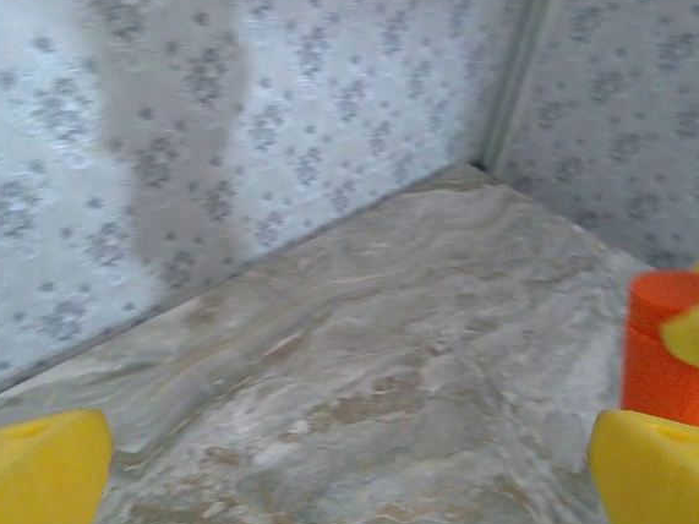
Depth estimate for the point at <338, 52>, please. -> 490 mm from the camera.
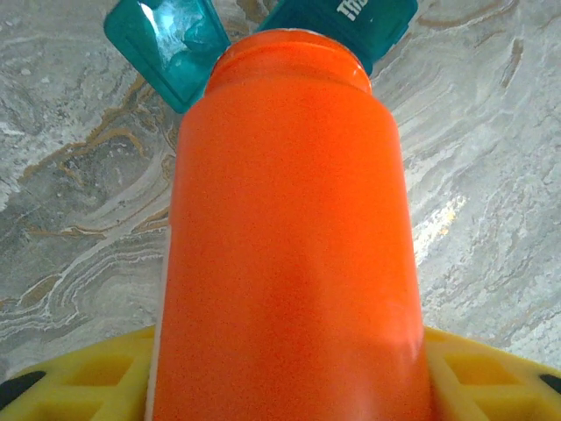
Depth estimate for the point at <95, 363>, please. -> 66 mm from the camera.
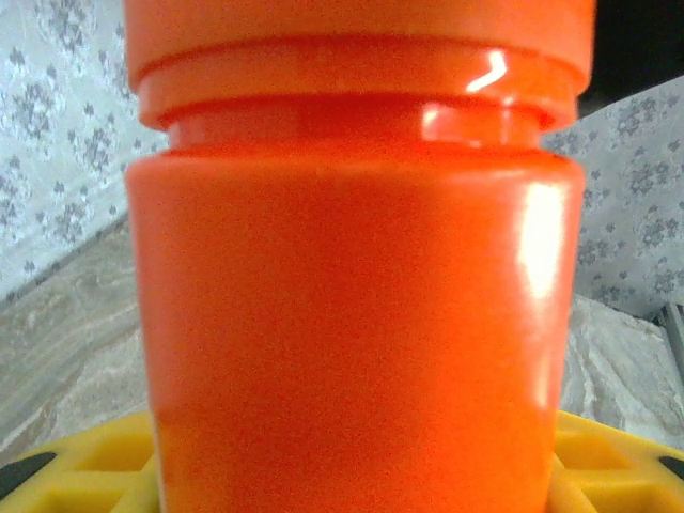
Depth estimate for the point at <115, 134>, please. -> 476 mm from the camera.
